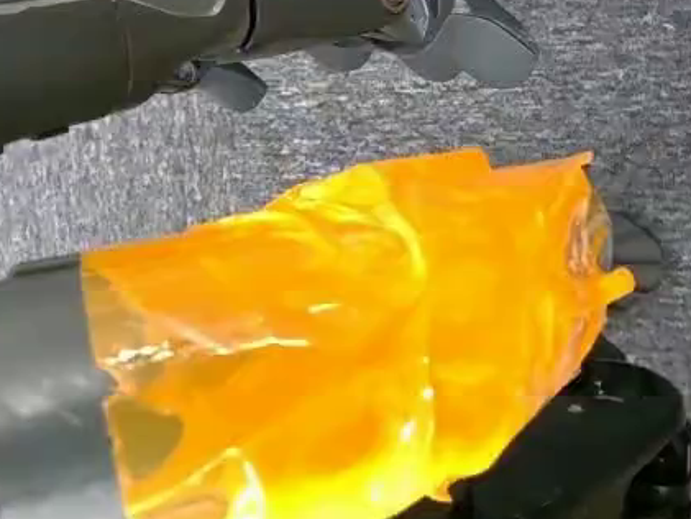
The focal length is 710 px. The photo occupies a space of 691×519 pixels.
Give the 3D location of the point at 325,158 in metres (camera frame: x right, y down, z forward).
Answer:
(-0.022, -0.113, 0.782)

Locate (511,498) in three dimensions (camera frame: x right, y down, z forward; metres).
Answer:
(0.054, 0.078, 0.230)

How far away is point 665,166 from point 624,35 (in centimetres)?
12.6

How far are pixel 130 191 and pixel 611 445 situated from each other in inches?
30.05

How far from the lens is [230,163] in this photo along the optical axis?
2.745 ft

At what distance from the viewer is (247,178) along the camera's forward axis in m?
0.832

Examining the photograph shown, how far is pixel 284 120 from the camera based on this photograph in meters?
0.791

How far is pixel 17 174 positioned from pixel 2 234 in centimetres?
9.6

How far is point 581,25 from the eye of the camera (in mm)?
641

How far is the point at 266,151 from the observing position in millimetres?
811

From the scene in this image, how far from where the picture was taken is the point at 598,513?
24.3 cm

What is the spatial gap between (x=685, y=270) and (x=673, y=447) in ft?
1.357

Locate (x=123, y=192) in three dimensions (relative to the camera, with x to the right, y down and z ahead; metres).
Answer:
(-0.287, -0.087, 0.914)

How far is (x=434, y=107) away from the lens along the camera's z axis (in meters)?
0.718

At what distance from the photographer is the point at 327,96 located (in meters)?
0.764

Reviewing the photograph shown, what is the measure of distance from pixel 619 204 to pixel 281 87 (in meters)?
0.380

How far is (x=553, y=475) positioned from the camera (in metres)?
0.243
